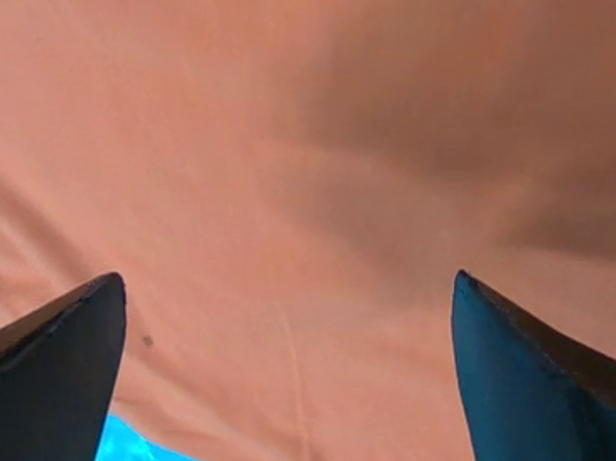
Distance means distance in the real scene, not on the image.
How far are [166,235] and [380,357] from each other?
8.0 cm

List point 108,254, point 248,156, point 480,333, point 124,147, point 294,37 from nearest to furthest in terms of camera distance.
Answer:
point 480,333 → point 294,37 → point 248,156 → point 124,147 → point 108,254

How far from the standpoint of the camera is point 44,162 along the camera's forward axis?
0.728 feet

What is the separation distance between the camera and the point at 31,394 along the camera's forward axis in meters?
0.101

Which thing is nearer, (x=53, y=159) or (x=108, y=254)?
(x=53, y=159)

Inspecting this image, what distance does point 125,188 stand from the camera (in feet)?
0.693

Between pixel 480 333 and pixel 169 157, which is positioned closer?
pixel 480 333

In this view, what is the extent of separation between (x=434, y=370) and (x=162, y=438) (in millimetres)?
173

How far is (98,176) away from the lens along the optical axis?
0.701ft

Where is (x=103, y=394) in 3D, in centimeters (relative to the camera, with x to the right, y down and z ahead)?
(-4.1, 3.3, 13.5)

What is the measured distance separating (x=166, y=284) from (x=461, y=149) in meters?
0.127

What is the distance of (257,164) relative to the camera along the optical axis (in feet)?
0.592

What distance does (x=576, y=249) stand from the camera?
154 mm

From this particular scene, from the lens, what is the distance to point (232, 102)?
0.170 metres

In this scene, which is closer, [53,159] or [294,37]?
[294,37]

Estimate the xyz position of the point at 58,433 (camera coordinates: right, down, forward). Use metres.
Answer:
(-0.041, 0.033, 0.111)

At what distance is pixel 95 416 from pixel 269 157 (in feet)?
0.259

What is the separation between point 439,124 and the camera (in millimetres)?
148

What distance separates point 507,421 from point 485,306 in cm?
2.2

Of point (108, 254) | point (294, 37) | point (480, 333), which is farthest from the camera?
point (108, 254)

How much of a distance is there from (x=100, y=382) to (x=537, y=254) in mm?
103

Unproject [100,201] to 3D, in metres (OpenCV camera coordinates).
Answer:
(-0.069, -0.010, 0.222)

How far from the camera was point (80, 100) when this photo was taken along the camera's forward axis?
0.194m
